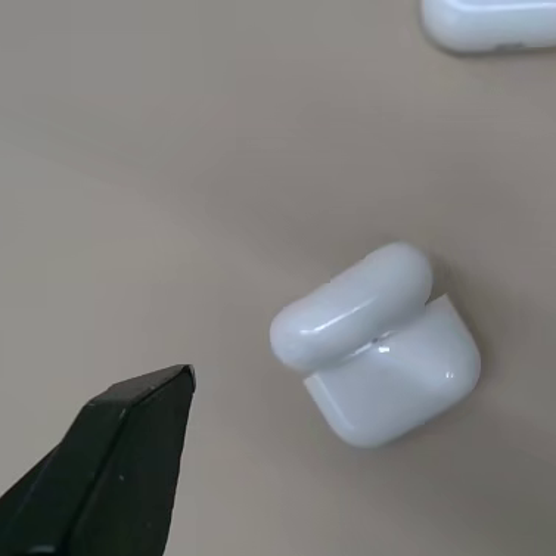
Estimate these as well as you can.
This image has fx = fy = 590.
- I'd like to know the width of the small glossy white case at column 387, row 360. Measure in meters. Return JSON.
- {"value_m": 0.045}
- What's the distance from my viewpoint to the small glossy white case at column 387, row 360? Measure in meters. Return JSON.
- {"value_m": 0.154}
